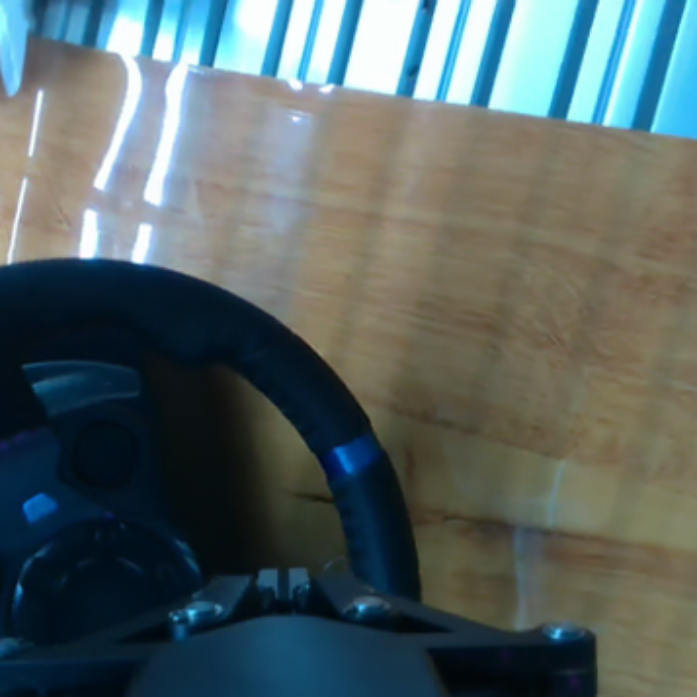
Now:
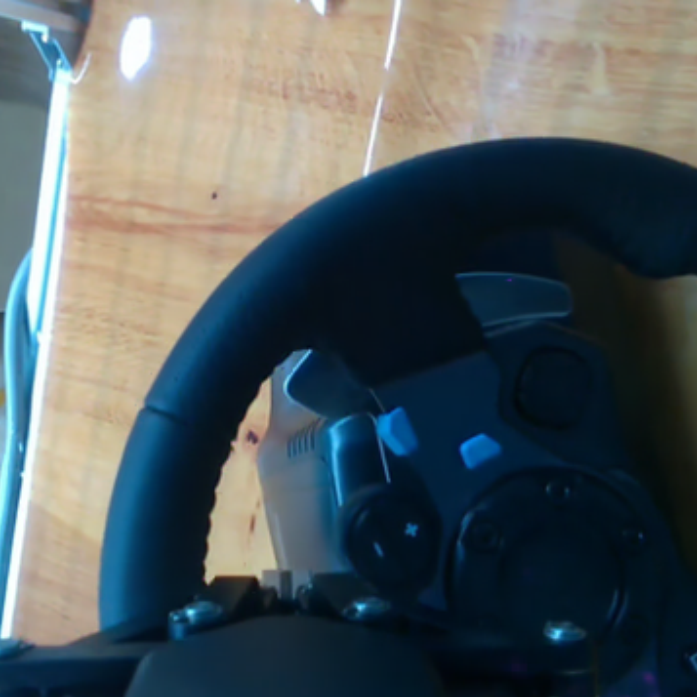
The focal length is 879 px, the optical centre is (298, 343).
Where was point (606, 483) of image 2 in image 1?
[146, 528]
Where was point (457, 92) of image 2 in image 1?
[84, 206]
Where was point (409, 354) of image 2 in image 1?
out of view
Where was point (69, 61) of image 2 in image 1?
out of view
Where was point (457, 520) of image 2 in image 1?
[19, 565]
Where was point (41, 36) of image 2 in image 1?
out of view
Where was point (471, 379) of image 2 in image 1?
[33, 449]
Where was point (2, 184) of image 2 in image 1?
out of view
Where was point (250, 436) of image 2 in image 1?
out of view
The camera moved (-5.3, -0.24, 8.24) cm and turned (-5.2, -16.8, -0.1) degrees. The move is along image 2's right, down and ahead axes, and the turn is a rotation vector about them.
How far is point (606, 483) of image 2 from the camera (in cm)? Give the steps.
Match in image 1: (146, 528)
Lens distortion: small
Corrected for the turn = (146, 528) rotated by (5.2, 16.8, 0.1) degrees = (406, 444)
Disparity in x = 406 - 606 = -200 px
Pixels from centre = 406 - 298 = 108 px
Depth = (focal length * move right - pixels from centre * move ahead) / disparity = (879 * (-5.3) - 108 * 8.24) / (-200) = (-4658.7 - 889.92) / (-200) = -5548.62 / (-200) = 27.7 cm
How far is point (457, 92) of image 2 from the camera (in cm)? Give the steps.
Match in image 1: (84, 206)
Lens distortion: small
Corrected for the turn = (84, 206) rotated by (5.2, 16.8, 0.1) degrees = (345, 127)
Disparity in x = 345 - 457 = -112 px
Pixels from centre = 345 - 298 = 47 px
Depth = (focal length * move right - pixels from centre * move ahead) / disparity = (879 * (-5.3) - 47 * 8.24) / (-112) = (-4658.7 - 387.28) / (-112) = -5045.98 / (-112) = 45.1 cm
